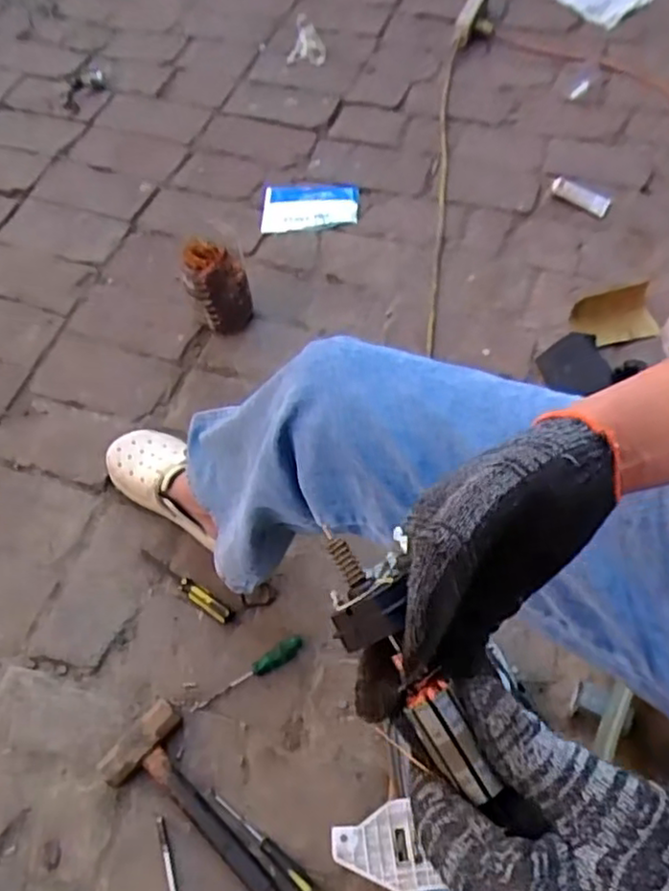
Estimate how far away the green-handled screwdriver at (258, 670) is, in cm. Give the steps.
Edges: (194, 712), (299, 636)
Physical span across the line of sight ~ 16.1 cm
Span in the image = sqrt((299 - 194)**2 + (712 - 636)**2) = 130 px
Focal length ~ 680 px
Depth = focal length * physical span / span in the image = 680 * 16.1 / 130 = 84.2 cm
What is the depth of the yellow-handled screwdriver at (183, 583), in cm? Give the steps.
Edges: (140, 553), (234, 619)
Physical span across the line of sight ~ 15.2 cm
Span in the image = sqrt((234 - 140)**2 + (619 - 553)**2) = 115 px
Depth = focal length * physical span / span in the image = 680 * 15.2 / 115 = 89.9 cm
